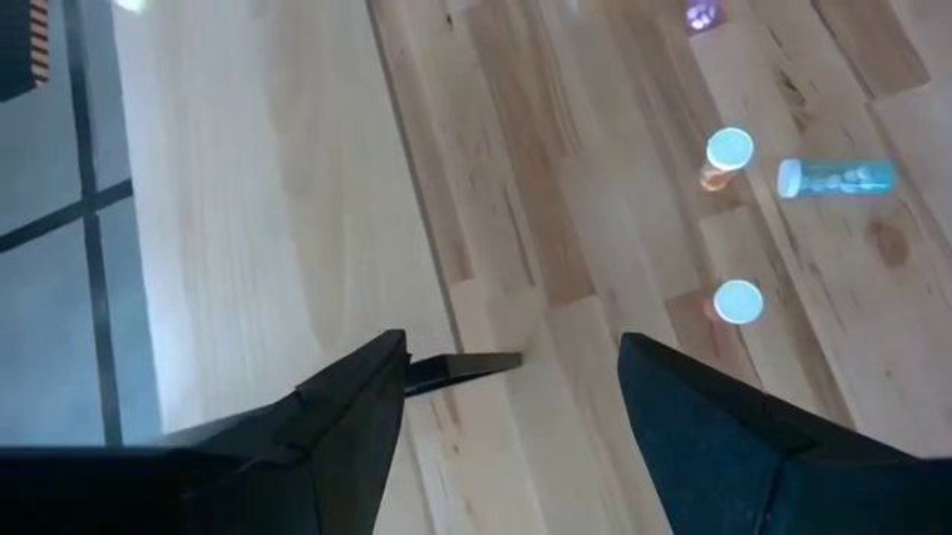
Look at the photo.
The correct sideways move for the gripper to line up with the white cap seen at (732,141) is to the right.
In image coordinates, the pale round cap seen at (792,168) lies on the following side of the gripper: right.
